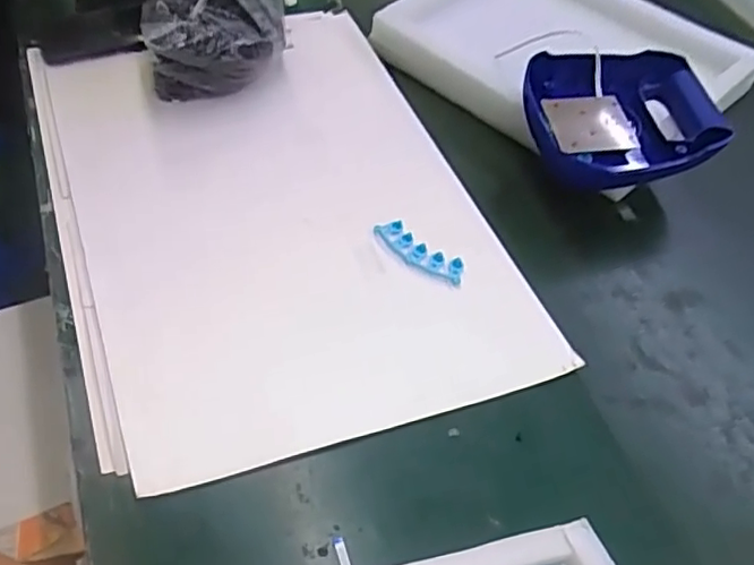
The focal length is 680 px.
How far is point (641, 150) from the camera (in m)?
0.658
